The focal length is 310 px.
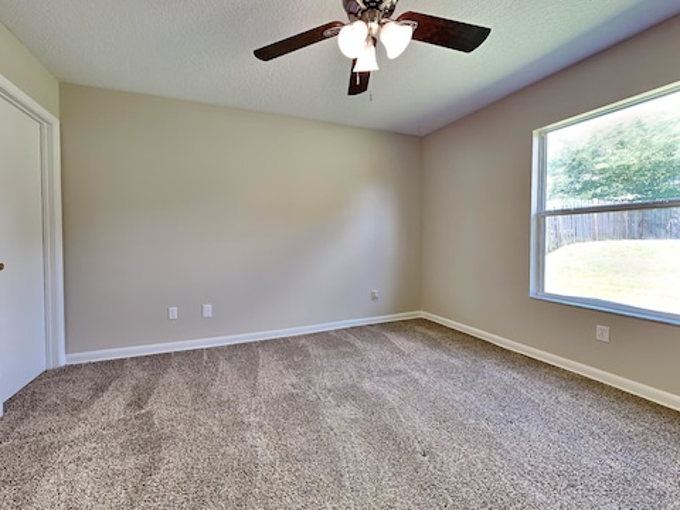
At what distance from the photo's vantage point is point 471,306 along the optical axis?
373cm

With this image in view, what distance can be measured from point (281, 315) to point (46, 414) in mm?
2074

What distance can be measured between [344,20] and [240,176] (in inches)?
68.1

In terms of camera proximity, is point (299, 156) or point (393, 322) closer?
point (299, 156)

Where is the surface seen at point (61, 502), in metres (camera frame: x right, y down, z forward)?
(-1.18, 1.04, 1.15)

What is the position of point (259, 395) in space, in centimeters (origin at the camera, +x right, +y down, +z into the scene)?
(-59, 100, 211)

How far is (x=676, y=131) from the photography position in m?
2.31

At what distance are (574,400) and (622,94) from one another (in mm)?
2178

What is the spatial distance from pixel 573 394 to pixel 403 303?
208 centimetres

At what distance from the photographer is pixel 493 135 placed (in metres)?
3.40

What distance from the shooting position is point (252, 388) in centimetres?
221

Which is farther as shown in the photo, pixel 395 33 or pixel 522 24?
pixel 522 24

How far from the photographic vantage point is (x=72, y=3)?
158cm

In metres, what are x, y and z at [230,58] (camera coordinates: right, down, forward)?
(-0.84, -1.47, 2.22)

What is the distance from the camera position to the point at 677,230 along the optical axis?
2.32 m

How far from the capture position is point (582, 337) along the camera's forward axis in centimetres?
275

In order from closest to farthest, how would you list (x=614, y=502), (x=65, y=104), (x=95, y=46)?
1. (x=614, y=502)
2. (x=95, y=46)
3. (x=65, y=104)

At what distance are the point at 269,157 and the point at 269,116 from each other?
0.44 meters

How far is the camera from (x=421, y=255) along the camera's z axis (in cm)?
441

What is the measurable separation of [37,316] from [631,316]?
14.7 ft

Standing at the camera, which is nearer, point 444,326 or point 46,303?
point 46,303

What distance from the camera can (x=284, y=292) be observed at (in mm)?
3417

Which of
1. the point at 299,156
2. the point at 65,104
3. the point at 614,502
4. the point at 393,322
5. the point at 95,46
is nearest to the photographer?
the point at 614,502
